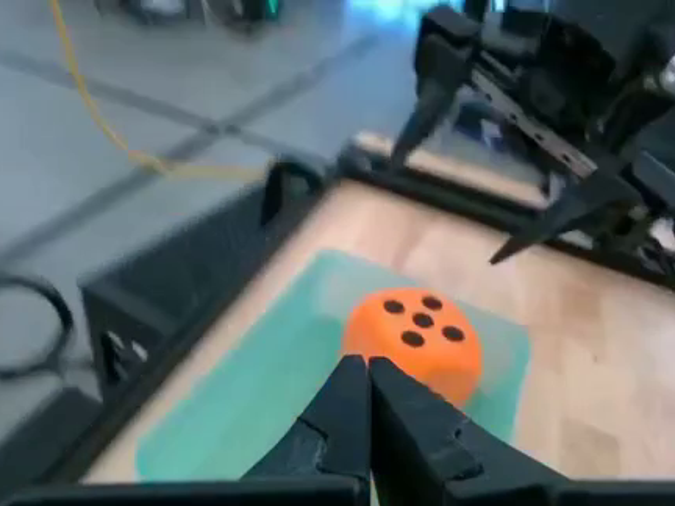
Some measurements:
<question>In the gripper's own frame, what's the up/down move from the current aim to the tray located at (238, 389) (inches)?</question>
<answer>down 5.4 inches</answer>
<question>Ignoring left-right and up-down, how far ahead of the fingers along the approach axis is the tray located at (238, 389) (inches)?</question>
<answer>8.6 inches</answer>
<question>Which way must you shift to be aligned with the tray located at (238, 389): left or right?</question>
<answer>left</answer>
